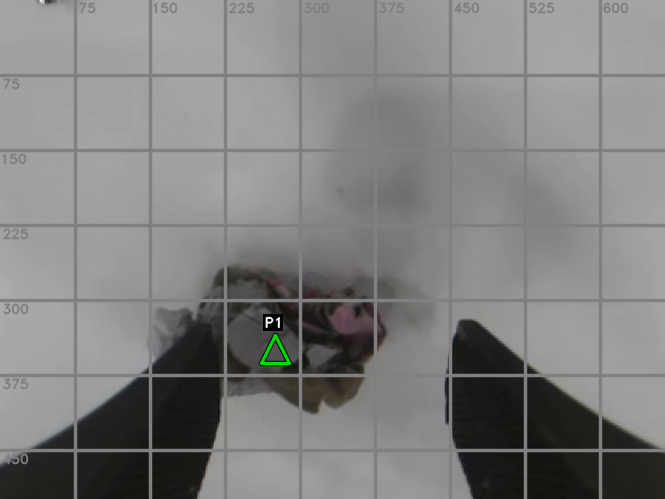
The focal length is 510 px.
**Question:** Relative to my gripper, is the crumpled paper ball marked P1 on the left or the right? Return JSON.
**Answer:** {"answer": "left"}

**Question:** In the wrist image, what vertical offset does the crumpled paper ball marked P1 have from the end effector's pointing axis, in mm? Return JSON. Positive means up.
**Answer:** {"up_mm": -1}

